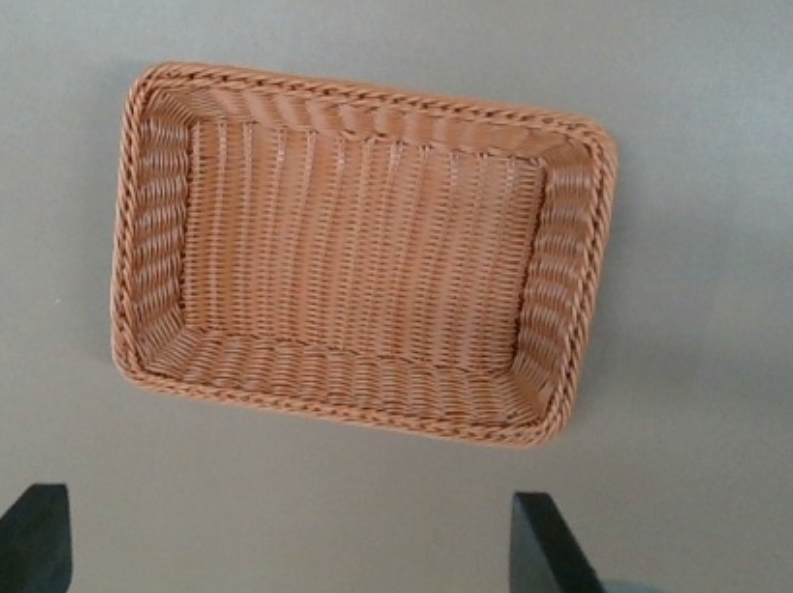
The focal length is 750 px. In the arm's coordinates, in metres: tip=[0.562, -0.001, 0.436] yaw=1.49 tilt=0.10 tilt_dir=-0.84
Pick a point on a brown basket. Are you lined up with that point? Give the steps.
Brown basket: at (352, 252)
Where the gripper would land: (365, 239)
Offset right in the image ≈ -0.010 m
Offset up in the image ≈ -0.010 m
Image right, in the arm's axes = (cos(yaw), sin(yaw)) = (cos(1.49), sin(1.49)) = (0.081, 0.997)
Image up, in the arm's axes = (-sin(yaw), cos(yaw)) = (-0.997, 0.081)
Move = offset right × image right + offset up × image up = -0.010 × (0.081, 0.997) + (-0.010) × (-0.997, 0.081) = (0.009, -0.011) m
Target = tip + move = (0.562, -0.001) + (0.009, -0.011) = (0.571, -0.012) m
Distance to move = √(0.009² + (-0.011)²) = 0.014 m
Lined up (within 0.02 m)? 0.014 < 0.02, so yes
